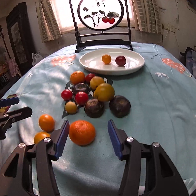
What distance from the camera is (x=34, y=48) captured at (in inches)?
48.89

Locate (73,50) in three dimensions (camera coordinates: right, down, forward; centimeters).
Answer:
(-18.2, -35.8, 61.5)

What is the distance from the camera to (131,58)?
36.3cm

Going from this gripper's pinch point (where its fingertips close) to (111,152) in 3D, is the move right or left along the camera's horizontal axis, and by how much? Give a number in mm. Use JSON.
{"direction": "right", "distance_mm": 35}

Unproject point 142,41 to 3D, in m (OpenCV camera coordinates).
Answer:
(0.574, -0.707, 0.918)

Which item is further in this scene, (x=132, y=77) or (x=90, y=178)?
(x=132, y=77)

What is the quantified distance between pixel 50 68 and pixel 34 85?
0.431 feet

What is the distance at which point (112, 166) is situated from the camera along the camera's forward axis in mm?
114

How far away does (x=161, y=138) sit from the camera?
12.8 cm

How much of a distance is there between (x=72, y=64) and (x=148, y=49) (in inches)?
19.00

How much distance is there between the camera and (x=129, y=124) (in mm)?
165

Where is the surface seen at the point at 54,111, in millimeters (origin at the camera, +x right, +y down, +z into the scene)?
(-106, 32, 210)

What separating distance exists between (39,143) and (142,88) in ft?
0.82

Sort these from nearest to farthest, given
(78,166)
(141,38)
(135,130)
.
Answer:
(78,166) < (135,130) < (141,38)

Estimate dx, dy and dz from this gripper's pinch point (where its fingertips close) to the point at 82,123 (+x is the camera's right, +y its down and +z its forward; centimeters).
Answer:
(-1.3, 0.4, 1.6)

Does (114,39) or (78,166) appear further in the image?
(114,39)

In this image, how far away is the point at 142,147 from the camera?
7.1 centimetres

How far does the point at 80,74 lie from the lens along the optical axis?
262 millimetres

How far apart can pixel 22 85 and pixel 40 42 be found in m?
1.39

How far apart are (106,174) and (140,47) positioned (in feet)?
2.18

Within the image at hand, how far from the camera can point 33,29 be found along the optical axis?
967 millimetres

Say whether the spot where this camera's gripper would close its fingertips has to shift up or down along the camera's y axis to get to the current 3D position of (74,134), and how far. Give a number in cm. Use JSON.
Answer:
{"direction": "down", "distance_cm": 2.0}

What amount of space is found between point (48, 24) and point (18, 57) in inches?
39.37

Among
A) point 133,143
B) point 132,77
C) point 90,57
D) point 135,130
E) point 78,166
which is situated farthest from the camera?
point 90,57

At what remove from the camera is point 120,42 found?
0.50 meters

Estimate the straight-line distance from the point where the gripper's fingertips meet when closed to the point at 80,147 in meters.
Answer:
0.05

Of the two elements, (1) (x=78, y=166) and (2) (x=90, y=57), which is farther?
(2) (x=90, y=57)
